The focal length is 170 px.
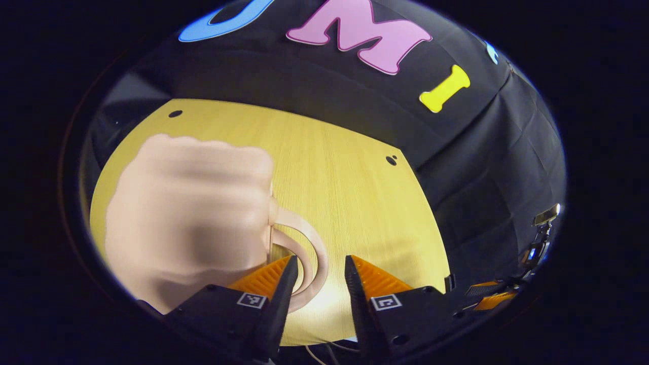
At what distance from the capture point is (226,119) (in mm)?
385

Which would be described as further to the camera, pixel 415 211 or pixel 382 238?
pixel 415 211

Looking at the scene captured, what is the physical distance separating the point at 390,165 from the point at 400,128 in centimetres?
18.7

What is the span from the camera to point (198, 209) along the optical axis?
0.105 meters

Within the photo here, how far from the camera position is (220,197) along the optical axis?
4.57 inches

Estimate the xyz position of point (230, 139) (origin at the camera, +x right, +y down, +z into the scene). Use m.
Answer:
(-0.239, -0.135, 0.350)

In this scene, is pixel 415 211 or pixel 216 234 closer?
pixel 216 234

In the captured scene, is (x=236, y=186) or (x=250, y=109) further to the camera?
(x=250, y=109)

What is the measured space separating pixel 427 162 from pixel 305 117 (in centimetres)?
69.5

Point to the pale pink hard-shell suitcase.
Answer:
(187,218)

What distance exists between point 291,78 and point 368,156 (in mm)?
387

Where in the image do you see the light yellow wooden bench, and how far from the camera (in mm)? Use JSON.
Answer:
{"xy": [355, 203], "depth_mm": 390}

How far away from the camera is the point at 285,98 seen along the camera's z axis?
44.8 centimetres

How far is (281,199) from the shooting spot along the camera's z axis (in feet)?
1.026

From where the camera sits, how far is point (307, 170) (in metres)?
0.389

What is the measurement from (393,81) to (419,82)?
0.101 metres

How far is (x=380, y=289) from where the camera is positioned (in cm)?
7.7

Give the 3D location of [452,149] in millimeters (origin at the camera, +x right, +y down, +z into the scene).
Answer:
(675, -217, 635)

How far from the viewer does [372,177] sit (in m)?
0.486
